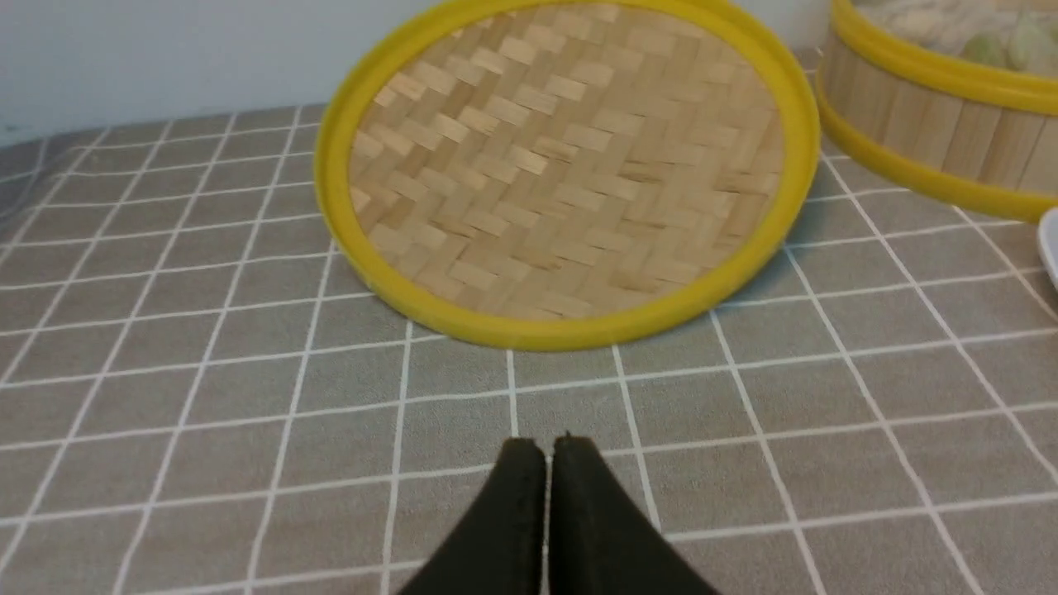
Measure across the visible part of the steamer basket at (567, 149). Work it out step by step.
True size ~ 24.8 cm
Edge pixels: (316, 175), (812, 175)
Size in the image = 812 - 316 = 496 px
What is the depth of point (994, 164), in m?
0.369
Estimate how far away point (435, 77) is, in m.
0.434
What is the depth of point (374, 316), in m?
0.359
